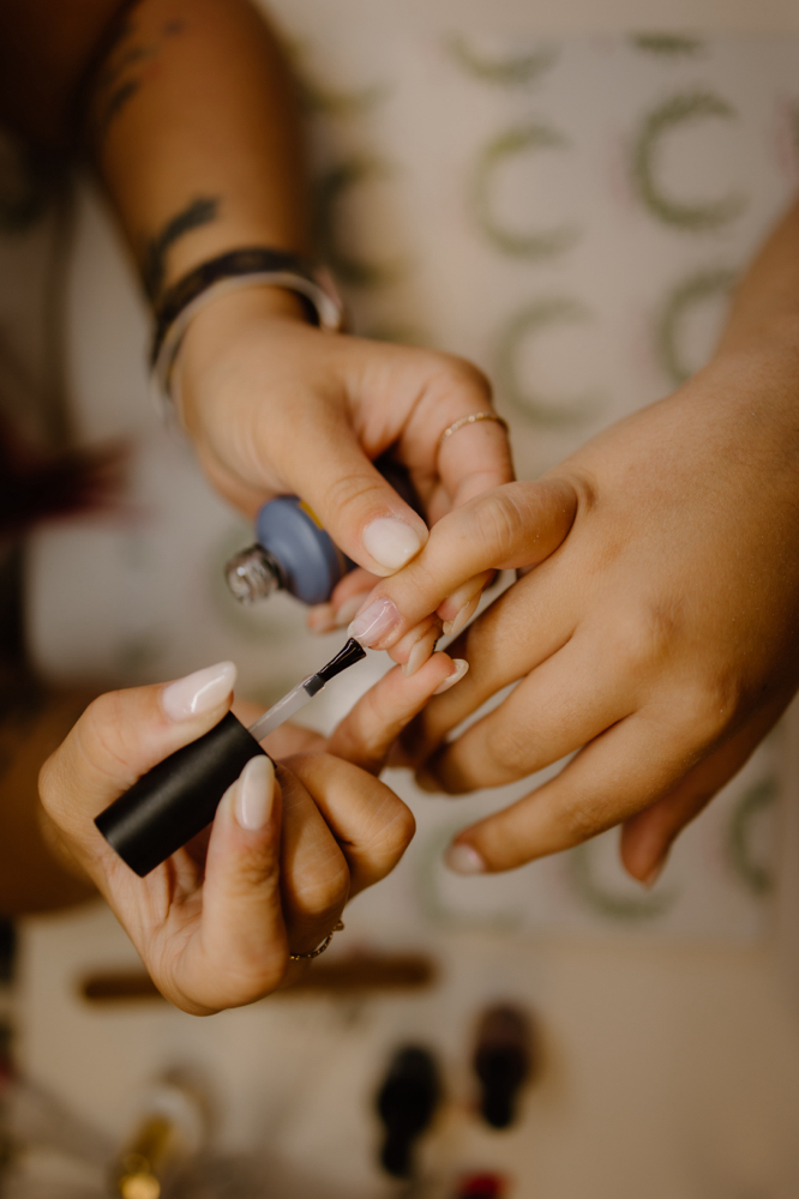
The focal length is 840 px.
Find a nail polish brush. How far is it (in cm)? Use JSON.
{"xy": [200, 777], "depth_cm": 18.2}
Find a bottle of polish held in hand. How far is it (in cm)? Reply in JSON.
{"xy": [300, 548], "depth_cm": 22.6}
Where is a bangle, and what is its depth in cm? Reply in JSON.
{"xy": [227, 282], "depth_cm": 26.8}
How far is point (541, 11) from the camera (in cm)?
32.8
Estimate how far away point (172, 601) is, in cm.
34.1
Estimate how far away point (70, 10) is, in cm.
29.9
